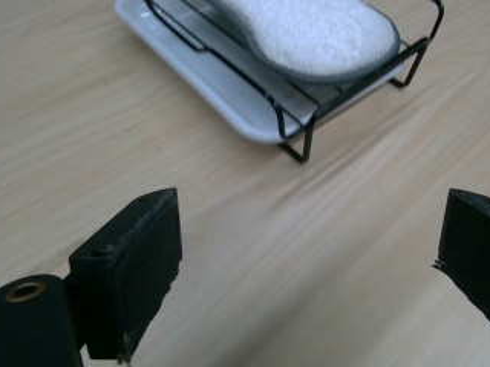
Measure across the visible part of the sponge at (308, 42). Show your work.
Real span: about 9.4 cm
Edge pixels: (245, 42), (398, 42)
Span in pixels = 398 - 245 = 153 px
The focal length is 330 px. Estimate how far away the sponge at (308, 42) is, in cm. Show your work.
Distance from the camera = focal length * real span / span in pixels = 330 * 9.4 / 153 = 20.3 cm
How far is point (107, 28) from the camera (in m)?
0.272
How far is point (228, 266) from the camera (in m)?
0.171
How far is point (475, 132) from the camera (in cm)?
22.9
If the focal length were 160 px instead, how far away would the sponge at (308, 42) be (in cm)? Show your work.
Distance from the camera = focal length * real span / span in pixels = 160 * 9.4 / 153 = 9.8 cm
